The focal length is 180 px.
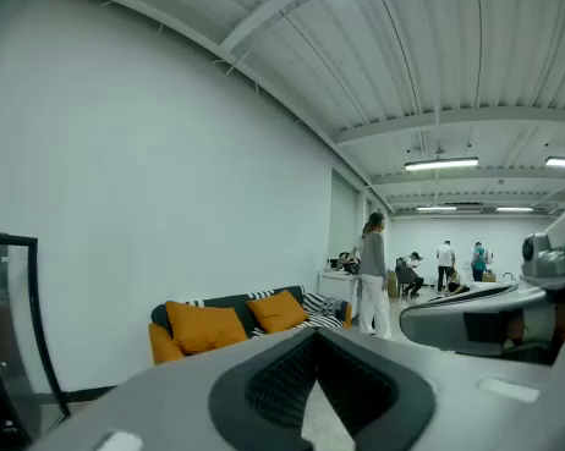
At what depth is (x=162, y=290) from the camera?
3.841 ft

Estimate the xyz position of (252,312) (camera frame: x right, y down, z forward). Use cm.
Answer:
(-28.3, 75.3, 153.6)

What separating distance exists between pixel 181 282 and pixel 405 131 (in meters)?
2.880

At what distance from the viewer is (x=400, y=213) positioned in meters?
5.115

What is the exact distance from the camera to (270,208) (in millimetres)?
1954

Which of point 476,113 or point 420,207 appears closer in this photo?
point 476,113

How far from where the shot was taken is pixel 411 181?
3.393 metres

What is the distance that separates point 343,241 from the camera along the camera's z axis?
347.0 centimetres

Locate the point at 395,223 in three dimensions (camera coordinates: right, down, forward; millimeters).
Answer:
(3699, -138, 5354)

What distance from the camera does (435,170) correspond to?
2.976m

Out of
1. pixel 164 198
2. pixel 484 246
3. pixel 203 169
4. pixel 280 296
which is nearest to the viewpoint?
pixel 164 198

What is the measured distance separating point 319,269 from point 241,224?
4.538 ft

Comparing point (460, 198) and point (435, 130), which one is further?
point (460, 198)

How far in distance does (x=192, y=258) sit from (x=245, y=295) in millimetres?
567

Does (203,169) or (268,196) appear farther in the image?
(268,196)

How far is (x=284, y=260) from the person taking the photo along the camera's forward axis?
2041 millimetres

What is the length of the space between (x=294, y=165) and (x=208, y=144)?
1.079 meters

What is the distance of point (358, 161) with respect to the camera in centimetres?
336.5

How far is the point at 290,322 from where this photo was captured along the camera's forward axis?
147.9 cm

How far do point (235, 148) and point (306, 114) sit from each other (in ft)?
3.375

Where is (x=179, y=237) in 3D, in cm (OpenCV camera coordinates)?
(-75.0, 7.8, 130.2)

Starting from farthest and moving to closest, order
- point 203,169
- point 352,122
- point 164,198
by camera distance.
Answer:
1. point 352,122
2. point 203,169
3. point 164,198

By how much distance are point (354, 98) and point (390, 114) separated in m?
0.568
